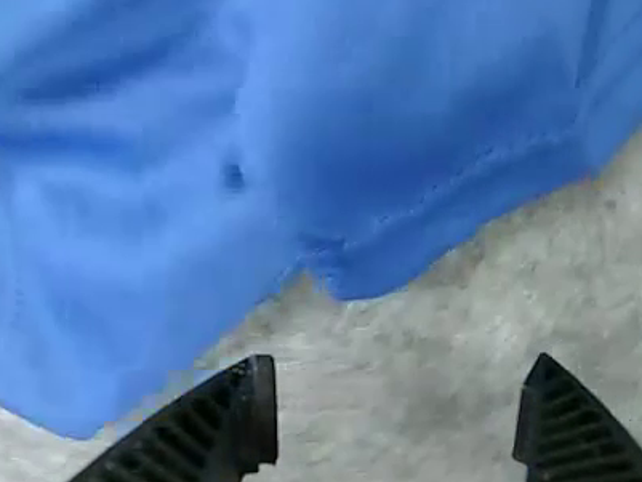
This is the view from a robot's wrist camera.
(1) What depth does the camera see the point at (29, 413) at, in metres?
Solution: Somewhere near 0.193 m.
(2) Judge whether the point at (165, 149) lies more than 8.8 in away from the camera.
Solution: no
